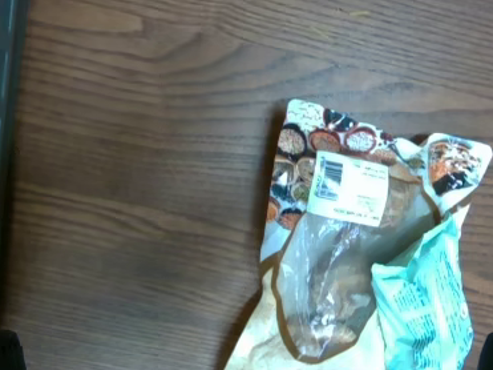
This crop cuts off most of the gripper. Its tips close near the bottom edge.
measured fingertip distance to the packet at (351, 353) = 22.2 centimeters.
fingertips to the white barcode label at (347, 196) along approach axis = 17.8 centimeters.
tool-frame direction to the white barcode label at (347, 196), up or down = Down.
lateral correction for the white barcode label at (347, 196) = Right 6.5 centimeters.
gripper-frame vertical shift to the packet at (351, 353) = Down 14.8 centimeters.
